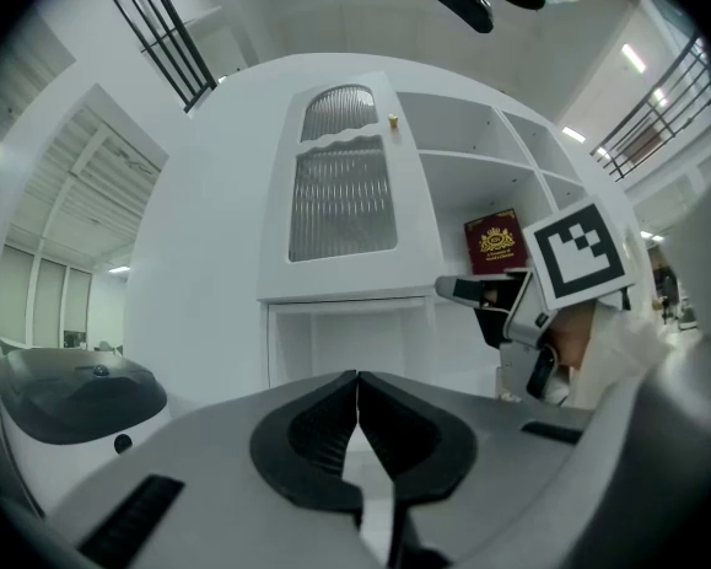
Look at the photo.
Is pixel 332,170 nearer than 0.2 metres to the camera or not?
no
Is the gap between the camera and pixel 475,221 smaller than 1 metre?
yes
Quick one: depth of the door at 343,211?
0.325 metres
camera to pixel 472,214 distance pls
0.583 metres
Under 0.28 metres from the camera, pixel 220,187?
no
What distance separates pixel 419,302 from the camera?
0.303 metres
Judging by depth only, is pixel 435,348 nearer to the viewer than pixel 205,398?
yes
